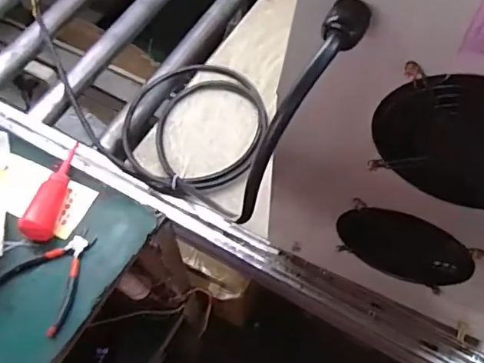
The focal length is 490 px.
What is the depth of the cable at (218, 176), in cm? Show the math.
Edge pixels: (225, 67), (225, 219)
Real size ≈ 25.7 cm
Size in pixels = 219 − 67 = 152 px
Depth = focal length × real size ÷ size in pixels = 490 × 25.7 ÷ 152 = 82.8 cm
